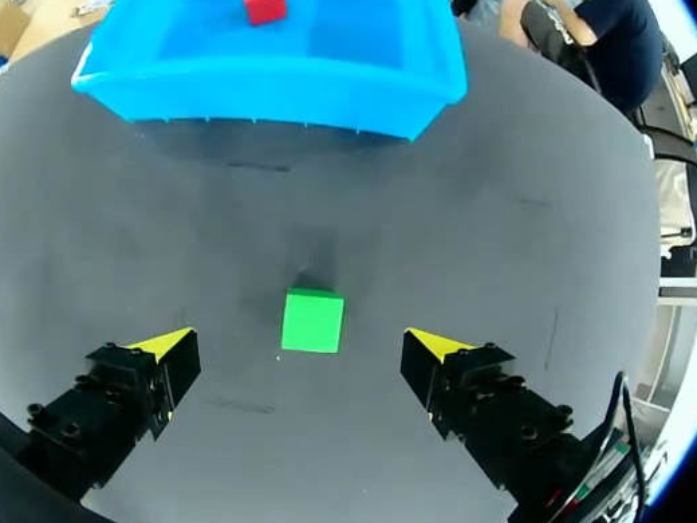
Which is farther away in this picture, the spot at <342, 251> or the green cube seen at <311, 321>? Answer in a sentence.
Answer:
Between the green cube seen at <311, 321> and the spot at <342, 251>, the one that lies farther from the camera is the spot at <342, 251>.
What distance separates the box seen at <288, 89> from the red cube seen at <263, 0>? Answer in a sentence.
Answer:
Going straight from the box seen at <288, 89> to the red cube seen at <263, 0> covers 0.103 m.
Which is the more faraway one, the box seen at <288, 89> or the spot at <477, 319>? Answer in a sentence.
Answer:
Between the box seen at <288, 89> and the spot at <477, 319>, the more distant from the lens is the spot at <477, 319>.
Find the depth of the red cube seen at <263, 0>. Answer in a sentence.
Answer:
Along the camera's viewing axis, the red cube seen at <263, 0> is 0.132 m out.
